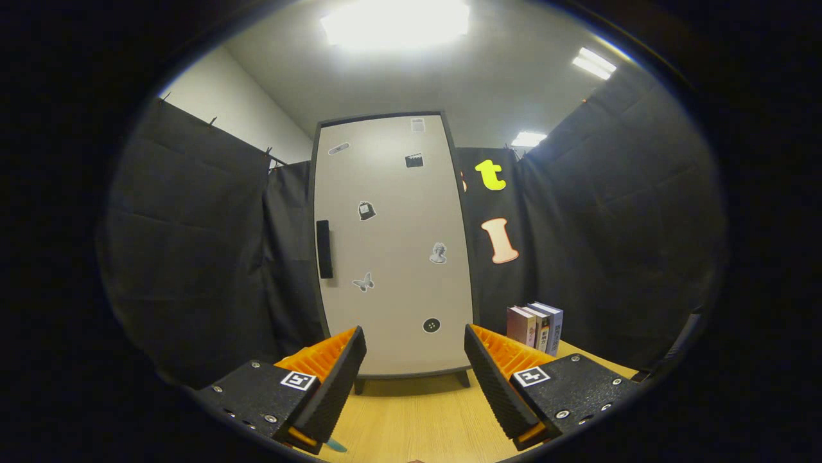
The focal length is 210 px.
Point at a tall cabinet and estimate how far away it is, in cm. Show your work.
Location: (391, 244)
Edges: (314, 254), (465, 239)
Size in the image = √((465 - 314)² + (254 - 239)²) = 152 px
True size ≈ 32.4 cm
Distance from the camera = focal length × true size / size in the image = 210 × 32.4 / 152 = 44.8 cm
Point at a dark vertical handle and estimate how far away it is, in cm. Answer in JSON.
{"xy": [324, 248], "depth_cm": 41.6}
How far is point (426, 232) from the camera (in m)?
0.439
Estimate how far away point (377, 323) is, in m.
0.412
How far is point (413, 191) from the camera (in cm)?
44.7
